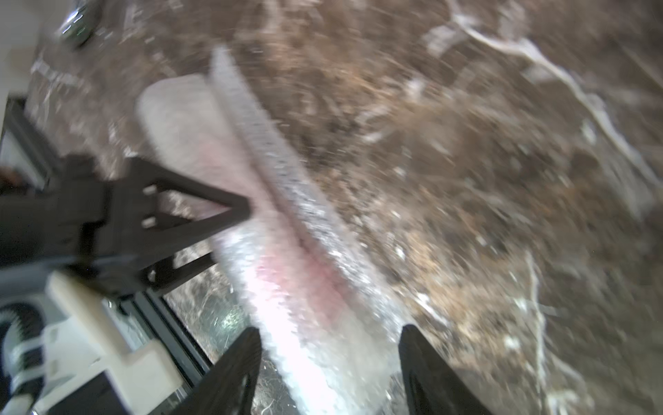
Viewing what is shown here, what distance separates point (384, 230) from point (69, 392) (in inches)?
7.80

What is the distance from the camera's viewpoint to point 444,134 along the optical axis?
0.556ft

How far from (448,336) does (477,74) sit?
0.581ft

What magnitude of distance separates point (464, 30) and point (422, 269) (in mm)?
162

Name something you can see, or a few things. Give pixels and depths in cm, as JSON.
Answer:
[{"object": "roll", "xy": [287, 251], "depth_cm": 18.3}]

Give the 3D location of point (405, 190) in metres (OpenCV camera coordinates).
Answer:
(0.059, -0.011, 0.182)

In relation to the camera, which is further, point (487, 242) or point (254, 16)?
point (254, 16)

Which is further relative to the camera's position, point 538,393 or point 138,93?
point 138,93

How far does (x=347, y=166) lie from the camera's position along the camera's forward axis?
198 millimetres

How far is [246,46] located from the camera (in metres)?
0.230

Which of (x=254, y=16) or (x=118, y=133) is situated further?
(x=118, y=133)

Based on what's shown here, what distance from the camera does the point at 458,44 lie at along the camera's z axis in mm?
163

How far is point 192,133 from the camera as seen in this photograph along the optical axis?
19.7cm

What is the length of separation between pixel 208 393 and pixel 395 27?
0.737 feet

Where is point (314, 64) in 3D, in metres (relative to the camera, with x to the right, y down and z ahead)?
(-0.014, -0.116, 0.204)

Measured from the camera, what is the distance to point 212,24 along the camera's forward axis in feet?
0.802

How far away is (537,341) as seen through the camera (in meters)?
0.156

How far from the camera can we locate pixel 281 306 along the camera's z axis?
167 millimetres
